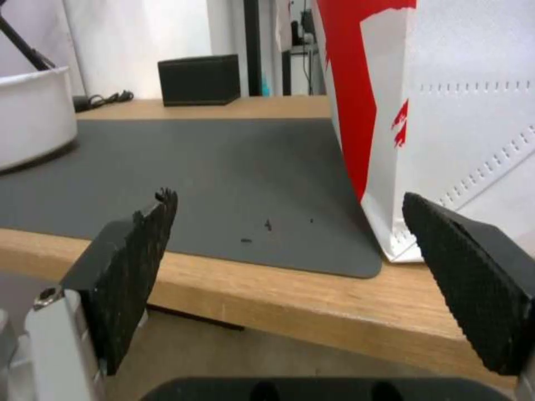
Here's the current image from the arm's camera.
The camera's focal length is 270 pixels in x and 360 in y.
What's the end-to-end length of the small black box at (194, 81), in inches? roughly 8.9 in
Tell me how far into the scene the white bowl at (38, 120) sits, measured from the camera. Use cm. roughly 44.2 cm
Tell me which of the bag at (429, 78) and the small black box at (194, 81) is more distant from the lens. the small black box
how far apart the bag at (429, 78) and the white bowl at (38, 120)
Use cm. roughly 55.5 cm
